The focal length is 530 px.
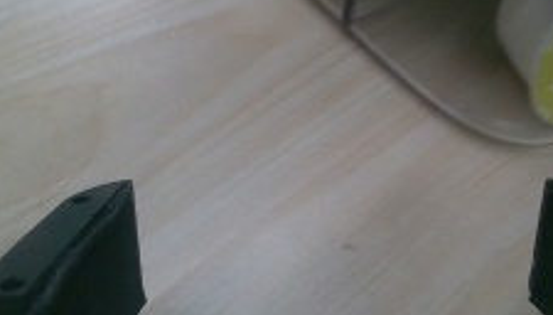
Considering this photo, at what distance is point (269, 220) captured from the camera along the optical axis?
13.7cm

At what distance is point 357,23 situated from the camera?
16.9cm

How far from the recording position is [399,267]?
133 millimetres

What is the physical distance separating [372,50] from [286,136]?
45 millimetres

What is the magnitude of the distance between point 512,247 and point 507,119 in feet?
0.131

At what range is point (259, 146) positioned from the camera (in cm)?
14.8

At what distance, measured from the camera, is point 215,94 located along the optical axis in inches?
6.17

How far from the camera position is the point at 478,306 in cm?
13.0

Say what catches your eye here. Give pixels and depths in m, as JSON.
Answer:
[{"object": "box", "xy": [451, 97], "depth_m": 0.161}]

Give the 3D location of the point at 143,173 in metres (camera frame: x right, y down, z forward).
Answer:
(-0.035, 0.004, 0.141)

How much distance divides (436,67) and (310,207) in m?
0.063

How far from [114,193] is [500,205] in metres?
0.106

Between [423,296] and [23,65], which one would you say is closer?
[423,296]

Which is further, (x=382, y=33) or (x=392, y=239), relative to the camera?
(x=382, y=33)

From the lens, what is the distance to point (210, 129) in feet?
0.492

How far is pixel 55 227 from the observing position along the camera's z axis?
78 millimetres

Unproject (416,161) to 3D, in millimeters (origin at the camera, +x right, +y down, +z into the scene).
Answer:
(40, 1, 151)

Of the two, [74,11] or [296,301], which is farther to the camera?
[74,11]
